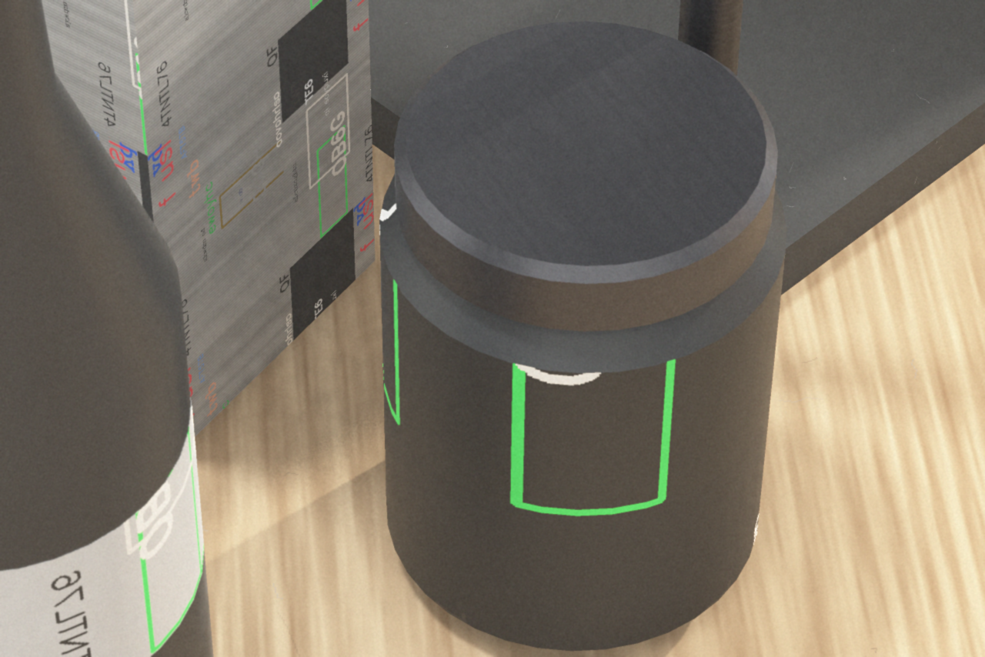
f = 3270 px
Taking depth into account, the spot at (505, 238) and the jar at (579, 333) are 2 cm apart.
The real-world distance between the spot at (165, 231) and the spot at (302, 111) is approximately 4 cm.
As far as I can tell, the spot at (165, 231) is 59 cm from the camera.
The camera sees the spot at (302, 111) at a depth of 61 cm.
Measured in 3D, the distance from the spot at (635, 616) to the spot at (723, 244) is 8 cm.
Measured from the camera, the closer of the spot at (723, 244) and the spot at (23, 353) is the spot at (23, 353).
Between the spot at (629, 341) and the spot at (23, 353), the distance is 13 cm.
The jar at (579, 333) appears at a camera distance of 53 cm.
